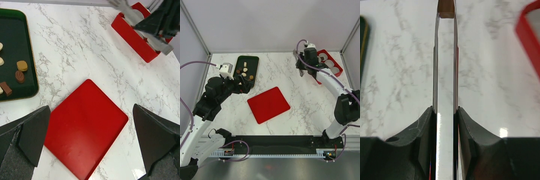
1. please estimate depth for the box located at (x=539, y=67)
(in metres) Round it.
0.26
2. How far does the point at (x=394, y=50) lie from the point of view of this shot? (in metres) Round it.
0.37
3. Measure how far the point at (x=389, y=45) and the box located at (x=539, y=67) are from each other. (in metres) Round it.
0.35
4. What's the distance between the point at (x=394, y=50) and the point at (x=448, y=42)? (in metres) Round it.
0.14
5. The point at (x=463, y=134) from the point at (x=393, y=129), distance? (in metres) Round it.
0.31
